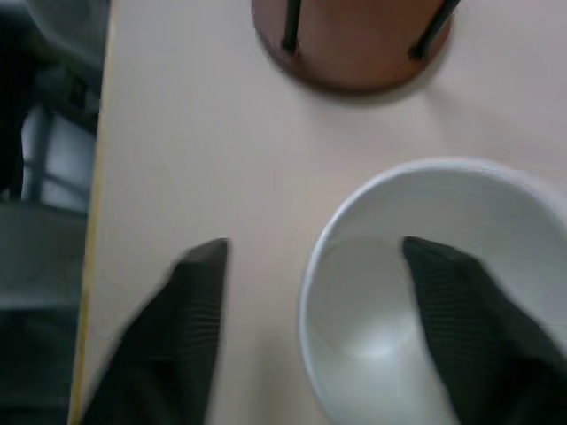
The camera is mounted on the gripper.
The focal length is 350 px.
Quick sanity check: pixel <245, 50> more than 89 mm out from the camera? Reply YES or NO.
YES
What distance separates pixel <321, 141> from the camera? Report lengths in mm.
177 mm
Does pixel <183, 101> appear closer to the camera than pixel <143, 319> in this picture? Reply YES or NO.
NO
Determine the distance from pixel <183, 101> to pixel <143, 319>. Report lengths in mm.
138 mm
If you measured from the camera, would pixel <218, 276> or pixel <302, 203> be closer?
pixel <218, 276>
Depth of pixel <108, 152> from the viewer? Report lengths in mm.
173 mm
